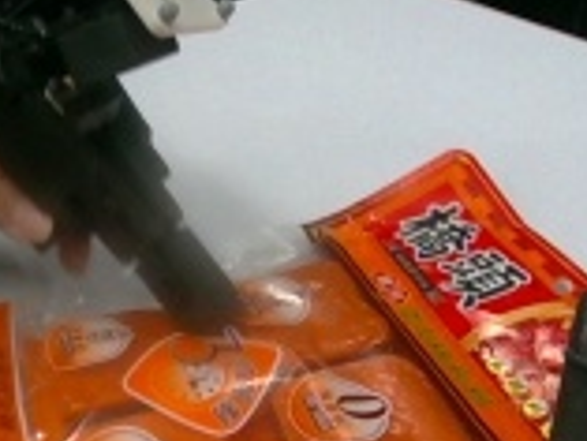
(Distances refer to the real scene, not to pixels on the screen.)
How long would a straight line from the spot at pixel column 278, row 39 to the spot at pixel column 297, row 181 be? Answer: Roughly 7.8in.
what is distance of the spot at pixel column 46, row 42 to the camera Answer: Roughly 11.2in.
What's the camera depth reading for the spot at pixel column 278, row 39? Answer: Roughly 24.3in.
whats closer to the camera the spot at pixel column 394, row 128 or the spot at pixel column 372, row 293 Answer: The spot at pixel column 372, row 293.
Which is closer to where the photo was taken from, the spot at pixel column 297, row 181 or the spot at pixel column 495, row 334? Answer: The spot at pixel column 495, row 334.
I want to know how far the spot at pixel column 416, row 304 is from the camera. Answer: Roughly 13.2in.
